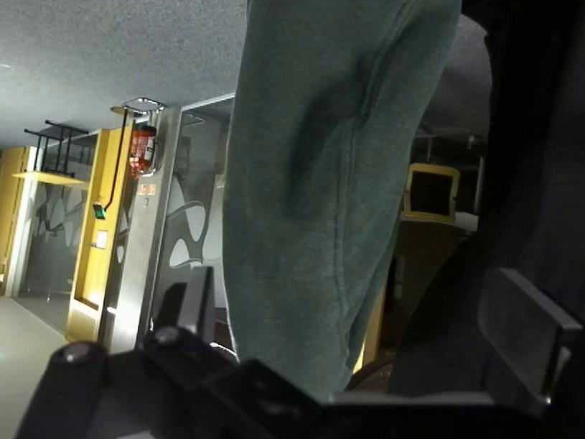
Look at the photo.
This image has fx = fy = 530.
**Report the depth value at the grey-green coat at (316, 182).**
22.5 centimeters

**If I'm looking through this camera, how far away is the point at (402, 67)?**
23.6 centimeters

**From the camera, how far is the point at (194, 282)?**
14.0 centimeters

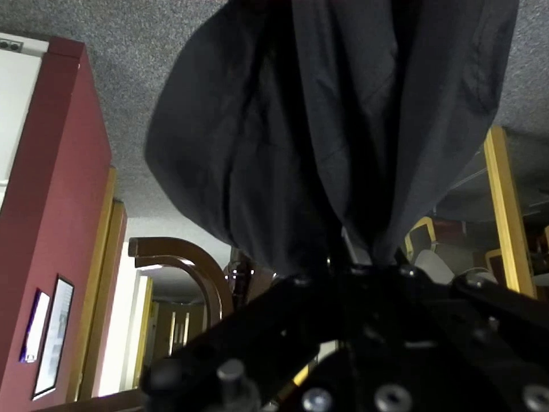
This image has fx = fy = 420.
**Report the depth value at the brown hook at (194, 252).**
39.4 centimeters

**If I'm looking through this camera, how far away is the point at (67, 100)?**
212.4 centimeters

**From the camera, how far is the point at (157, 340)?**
738.8 centimeters

